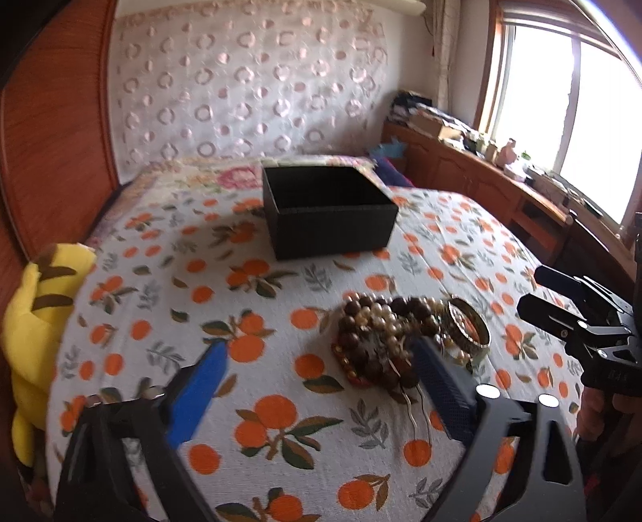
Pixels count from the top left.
i need the depth for pixel (x=114, y=232)
(in m)
Pixel (x=114, y=232) sits about 0.259 m away.
Distance of pixel (x=253, y=162) from camera < 3 m? Reply YES or NO.
YES.
I want to know how far pixel (x=506, y=344) is from the camera. (in m)
I'd estimate 0.191 m.
Along the viewing direction, how far away is pixel (x=175, y=95) in m?
1.308 m from the camera.
